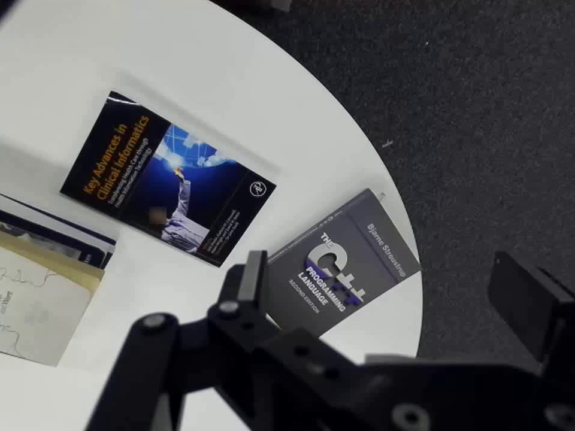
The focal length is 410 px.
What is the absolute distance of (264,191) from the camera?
556mm

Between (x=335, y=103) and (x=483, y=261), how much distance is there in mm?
1322

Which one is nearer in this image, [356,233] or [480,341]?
[356,233]

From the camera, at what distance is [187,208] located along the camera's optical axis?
0.552 m

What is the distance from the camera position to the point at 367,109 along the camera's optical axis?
51.40 inches

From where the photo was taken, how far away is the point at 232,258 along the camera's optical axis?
0.608 m

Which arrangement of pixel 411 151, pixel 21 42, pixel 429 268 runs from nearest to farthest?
pixel 21 42 < pixel 411 151 < pixel 429 268

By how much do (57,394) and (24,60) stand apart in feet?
1.650

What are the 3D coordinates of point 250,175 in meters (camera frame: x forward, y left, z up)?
(0.544, 0.048, 0.054)

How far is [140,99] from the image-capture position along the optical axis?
19.73 inches

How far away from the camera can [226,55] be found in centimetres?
49.6

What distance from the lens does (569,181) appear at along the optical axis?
1499 millimetres

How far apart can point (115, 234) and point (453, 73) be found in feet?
3.772

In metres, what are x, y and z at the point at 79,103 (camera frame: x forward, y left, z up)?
(0.493, 0.247, 0.134)

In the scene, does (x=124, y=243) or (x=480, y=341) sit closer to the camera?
(x=124, y=243)

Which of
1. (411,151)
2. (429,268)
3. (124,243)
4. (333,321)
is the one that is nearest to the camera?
(124,243)

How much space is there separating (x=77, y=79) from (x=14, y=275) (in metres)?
0.239

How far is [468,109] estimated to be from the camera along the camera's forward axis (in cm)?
134.1

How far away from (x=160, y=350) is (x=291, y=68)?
470 millimetres

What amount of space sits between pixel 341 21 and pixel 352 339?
0.923 m

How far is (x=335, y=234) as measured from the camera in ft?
1.929

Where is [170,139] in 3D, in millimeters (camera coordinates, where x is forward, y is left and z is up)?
(511, 145, 95)
